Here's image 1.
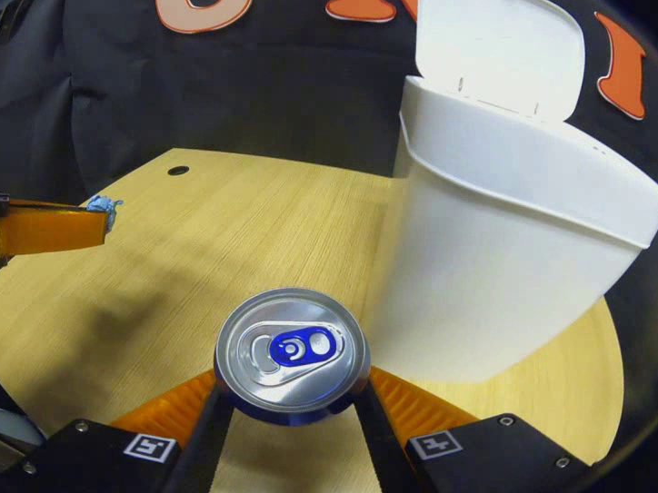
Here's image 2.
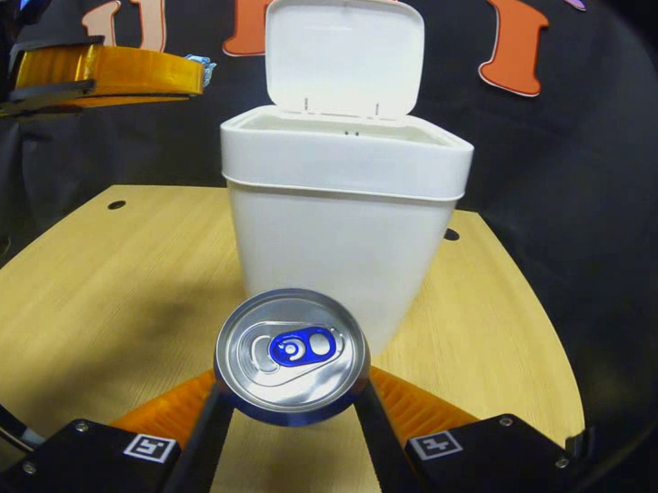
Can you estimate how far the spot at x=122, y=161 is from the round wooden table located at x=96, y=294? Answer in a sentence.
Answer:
The real-world distance between the round wooden table located at x=96, y=294 and the spot at x=122, y=161 is approximately 44.4 centimeters.
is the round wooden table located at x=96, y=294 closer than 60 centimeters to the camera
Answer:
Yes.
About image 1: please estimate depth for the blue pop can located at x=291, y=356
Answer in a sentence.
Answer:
Measured from the camera, the blue pop can located at x=291, y=356 is 10.6 centimeters away.
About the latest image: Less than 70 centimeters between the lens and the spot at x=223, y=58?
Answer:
Yes.
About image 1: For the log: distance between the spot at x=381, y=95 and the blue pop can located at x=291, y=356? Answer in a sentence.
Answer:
Measured in 3D, the distance from the spot at x=381, y=95 to the blue pop can located at x=291, y=356 is 46.1 centimeters.
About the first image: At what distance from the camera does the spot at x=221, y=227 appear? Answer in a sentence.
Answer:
Relative to the camera, the spot at x=221, y=227 sits at a depth of 39.2 centimeters.
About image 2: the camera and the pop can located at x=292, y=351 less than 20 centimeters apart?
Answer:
Yes.
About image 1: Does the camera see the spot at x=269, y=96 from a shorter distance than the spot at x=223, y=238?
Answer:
No.
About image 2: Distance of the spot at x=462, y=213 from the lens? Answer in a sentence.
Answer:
The spot at x=462, y=213 has a depth from the camera of 63.5 centimeters.
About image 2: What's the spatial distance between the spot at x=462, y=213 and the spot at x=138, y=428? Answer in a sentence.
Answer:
The segment joining the spot at x=462, y=213 and the spot at x=138, y=428 has a length of 70.6 centimeters.
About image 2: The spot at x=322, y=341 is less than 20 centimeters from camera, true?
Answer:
Yes.
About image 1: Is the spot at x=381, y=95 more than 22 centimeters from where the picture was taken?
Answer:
Yes.
